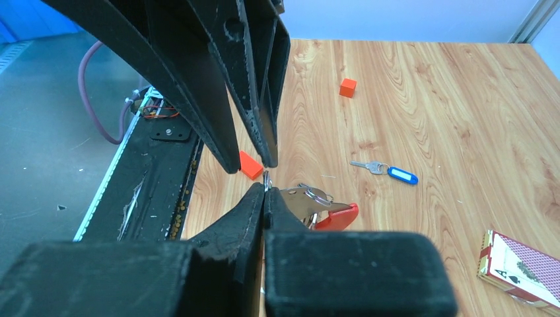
* **the small orange cube @ column 348, row 87 distance from viewpoint:** 55 cm
* **deeper object, pixel column 442, row 27 vs the blue-tagged key @ column 389, row 172:** pixel column 442, row 27
* **the red strap @ column 338, row 216 depth from viewpoint:** 19 cm
* **nearest to cam (pixel column 82, row 47|pixel column 444, row 92):** pixel column 444, row 92
* **range the small orange cube @ column 348, row 87 to the blue-tagged key @ column 389, row 172:** 19 cm
